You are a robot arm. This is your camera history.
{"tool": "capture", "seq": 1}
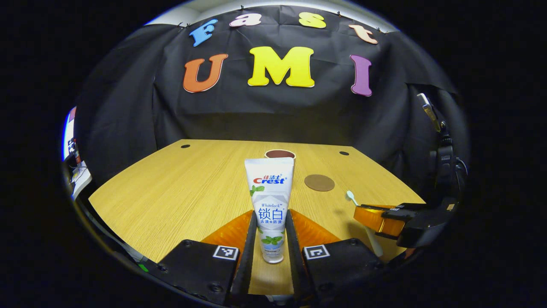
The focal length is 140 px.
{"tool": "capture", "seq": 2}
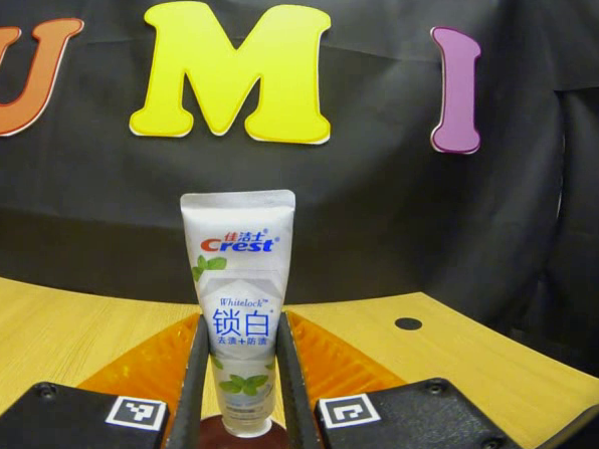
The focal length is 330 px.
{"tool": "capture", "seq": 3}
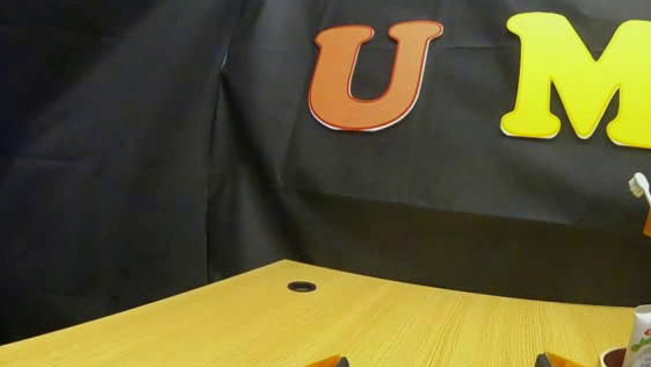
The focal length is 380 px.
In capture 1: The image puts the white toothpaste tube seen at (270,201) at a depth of 11 cm.
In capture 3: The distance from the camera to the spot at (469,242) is 65 cm.
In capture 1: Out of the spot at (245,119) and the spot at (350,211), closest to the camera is the spot at (350,211).
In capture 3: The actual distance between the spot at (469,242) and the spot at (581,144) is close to 30 cm.
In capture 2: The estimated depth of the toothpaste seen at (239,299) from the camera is 12 cm.
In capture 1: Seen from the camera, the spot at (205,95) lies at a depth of 63 cm.
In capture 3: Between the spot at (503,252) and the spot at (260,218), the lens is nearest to the spot at (503,252).
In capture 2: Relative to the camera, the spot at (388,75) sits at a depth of 54 cm.
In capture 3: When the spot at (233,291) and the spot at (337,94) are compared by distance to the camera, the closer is the spot at (233,291).
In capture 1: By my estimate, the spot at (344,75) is 53 cm from the camera.
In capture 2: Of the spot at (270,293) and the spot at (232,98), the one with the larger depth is the spot at (232,98).
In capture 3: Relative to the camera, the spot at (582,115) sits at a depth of 54 cm.
